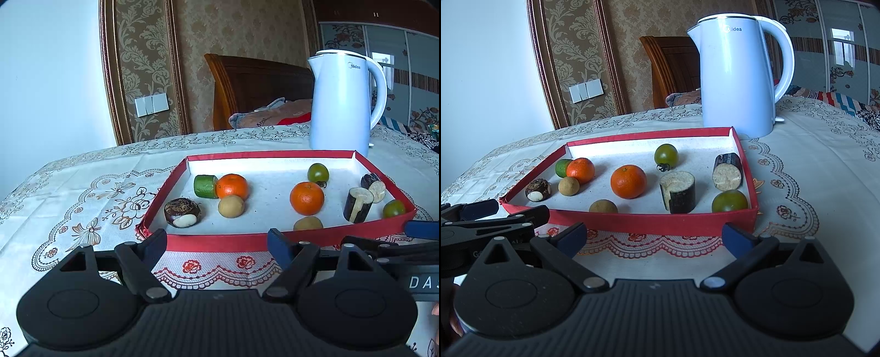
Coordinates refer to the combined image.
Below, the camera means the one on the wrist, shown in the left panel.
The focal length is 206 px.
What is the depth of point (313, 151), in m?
0.330
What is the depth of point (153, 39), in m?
0.802
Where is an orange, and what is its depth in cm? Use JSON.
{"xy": [232, 186], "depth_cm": 26.3}
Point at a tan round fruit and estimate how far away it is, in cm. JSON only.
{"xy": [231, 206], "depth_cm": 24.0}
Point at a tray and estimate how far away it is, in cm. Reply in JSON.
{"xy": [216, 243], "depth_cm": 19.0}
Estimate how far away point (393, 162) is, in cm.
33.6
